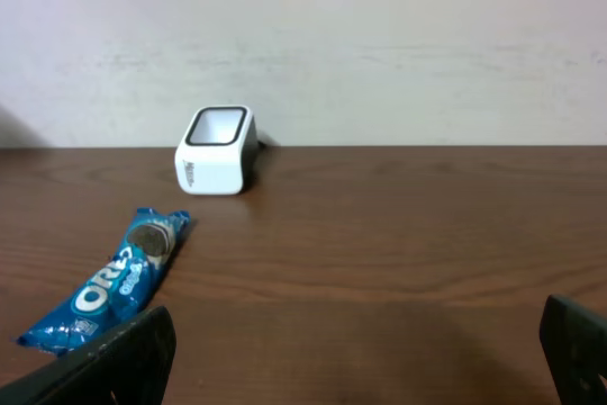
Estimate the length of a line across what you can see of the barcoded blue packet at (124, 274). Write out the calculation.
True span ≈ 17.6 cm
Opposite edges: (53, 352), (183, 211)
Span in the image = √((183 − 53)² + (352 − 211)²) = 192 px
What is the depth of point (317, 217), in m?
0.432
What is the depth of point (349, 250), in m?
0.378
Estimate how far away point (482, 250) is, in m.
0.371
